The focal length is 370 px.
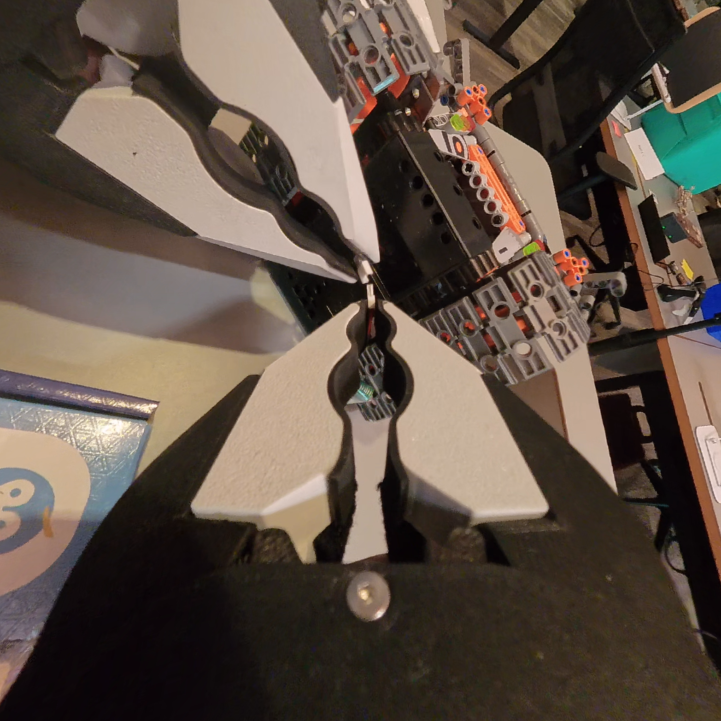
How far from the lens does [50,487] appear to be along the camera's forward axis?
0.376 feet

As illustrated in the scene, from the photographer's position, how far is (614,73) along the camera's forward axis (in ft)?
3.354

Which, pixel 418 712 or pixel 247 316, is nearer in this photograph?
pixel 418 712

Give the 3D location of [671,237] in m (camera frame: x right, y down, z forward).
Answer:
(1.266, -0.505, 1.426)

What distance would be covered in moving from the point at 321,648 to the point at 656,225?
1.723m

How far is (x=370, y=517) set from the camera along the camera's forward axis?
8.75 inches

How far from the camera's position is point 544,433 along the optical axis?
0.257 feet

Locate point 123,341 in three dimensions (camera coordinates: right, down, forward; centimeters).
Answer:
(-11.2, -1.1, 18.1)

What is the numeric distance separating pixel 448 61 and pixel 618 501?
296 mm

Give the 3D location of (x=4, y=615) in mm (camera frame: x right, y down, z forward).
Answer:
(-92, 66, 105)

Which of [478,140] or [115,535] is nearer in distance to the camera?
[115,535]

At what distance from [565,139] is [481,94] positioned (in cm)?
132.4

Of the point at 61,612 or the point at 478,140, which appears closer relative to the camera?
the point at 61,612

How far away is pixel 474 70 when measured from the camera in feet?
7.599

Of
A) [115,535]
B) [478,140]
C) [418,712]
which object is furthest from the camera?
[478,140]

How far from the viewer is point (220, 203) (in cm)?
11.4

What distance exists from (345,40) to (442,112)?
100 millimetres

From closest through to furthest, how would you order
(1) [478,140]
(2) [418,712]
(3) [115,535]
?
1. (2) [418,712]
2. (3) [115,535]
3. (1) [478,140]

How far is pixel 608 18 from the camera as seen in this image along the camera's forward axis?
3.377 feet

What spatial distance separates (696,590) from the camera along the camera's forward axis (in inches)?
45.43

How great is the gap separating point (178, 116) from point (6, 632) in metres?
0.142

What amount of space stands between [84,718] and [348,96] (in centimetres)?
16.4

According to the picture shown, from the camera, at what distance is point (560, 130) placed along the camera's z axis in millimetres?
1252
